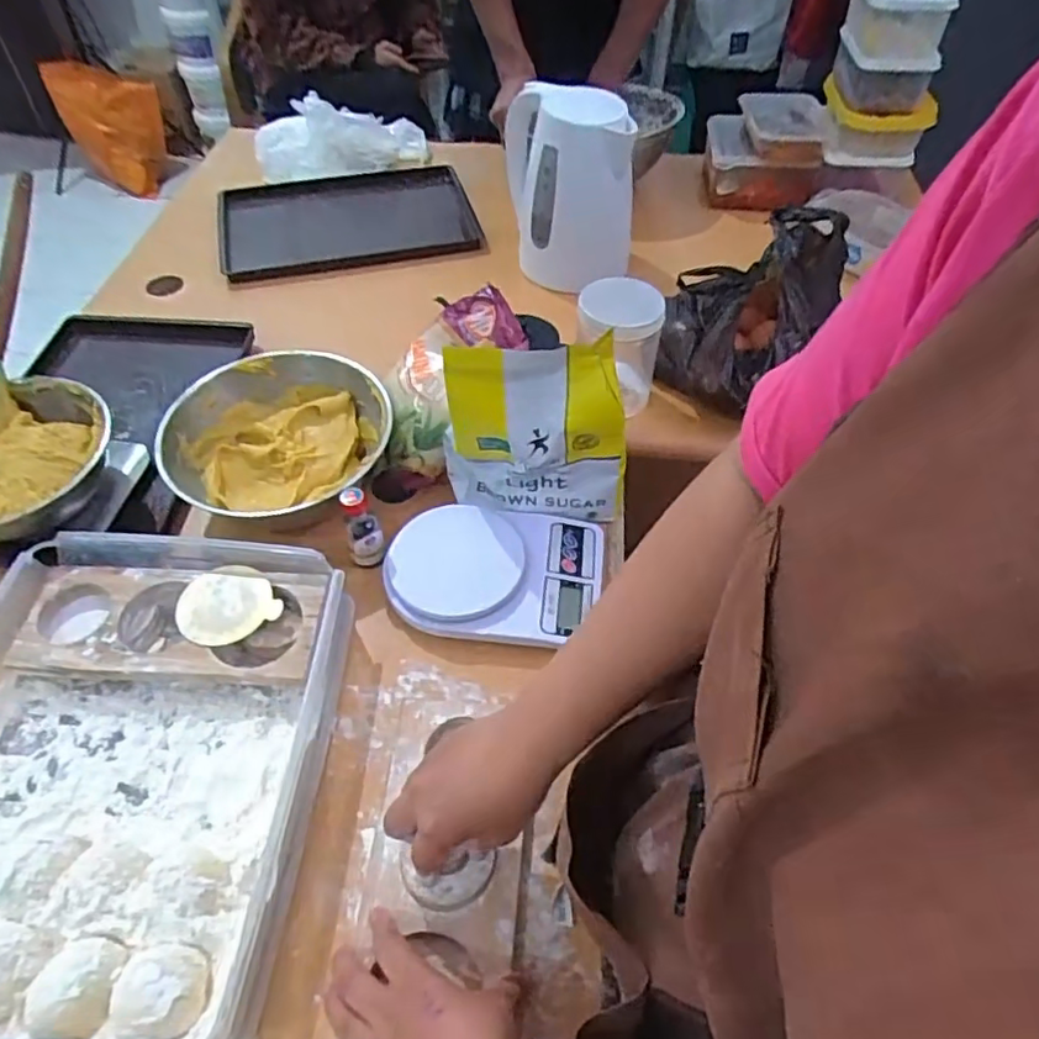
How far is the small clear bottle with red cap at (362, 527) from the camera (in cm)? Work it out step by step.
Edges: (355, 486), (371, 567)
Physical size ≈ 7.7 cm
Size in the image = √((371 - 355)² + (567 - 486)²) = 83 px
Focal length ≈ 710 px
Distance from the camera = focal length × physical size / size in the image = 710 × 7.7 / 83 = 65.9 cm
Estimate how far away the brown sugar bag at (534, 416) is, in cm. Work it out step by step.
Edges: (605, 334), (605, 523)
Physical size ≈ 17.4 cm
Size in the image = 523 - 334 = 189 px
Distance from the camera = focal length × physical size / size in the image = 710 × 17.4 / 189 = 65.4 cm
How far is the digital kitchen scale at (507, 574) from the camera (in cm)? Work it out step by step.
Edges: (383, 562), (601, 590)
Physical size ≈ 20.3 cm
Size in the image = √((601 - 383)² + (590 - 562)²) = 220 px
Distance from the camera = focal length × physical size / size in the image = 710 × 20.3 / 220 = 65.5 cm
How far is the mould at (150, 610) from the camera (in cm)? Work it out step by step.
Edges: (22, 620), (317, 635)
Physical size ≈ 25.5 cm
Size in the image = √((317 - 22)² + (635 - 620)²) = 295 px
Distance from the camera = focal length × physical size / size in the image = 710 × 25.5 / 295 = 61.4 cm
